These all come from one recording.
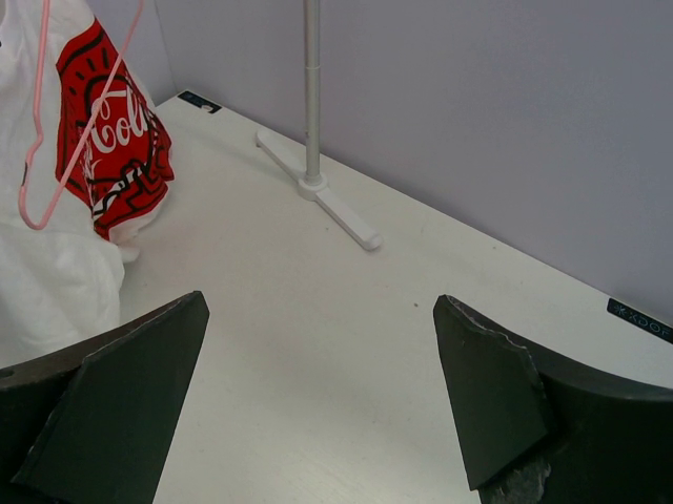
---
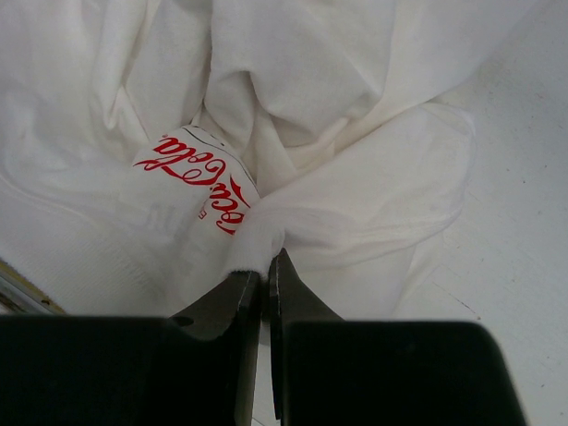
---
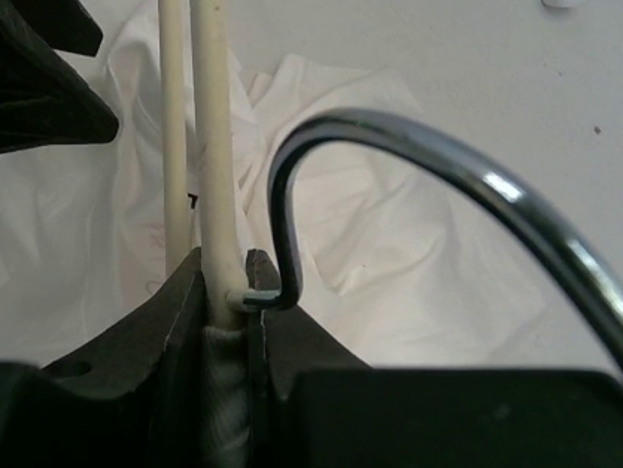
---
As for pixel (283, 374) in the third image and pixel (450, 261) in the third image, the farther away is pixel (450, 261) in the third image.
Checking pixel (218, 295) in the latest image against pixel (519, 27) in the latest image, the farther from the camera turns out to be pixel (519, 27) in the latest image.
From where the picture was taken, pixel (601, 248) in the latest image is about 0.483 metres away.
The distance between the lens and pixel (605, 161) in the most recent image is 0.499 metres.
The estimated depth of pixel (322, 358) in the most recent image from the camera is 0.083 metres.
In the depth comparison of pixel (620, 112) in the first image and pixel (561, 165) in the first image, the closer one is pixel (620, 112) in the first image.
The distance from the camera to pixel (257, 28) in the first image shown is 0.754 metres.
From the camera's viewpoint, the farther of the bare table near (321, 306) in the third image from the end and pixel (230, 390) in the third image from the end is the bare table near (321, 306) in the third image from the end.
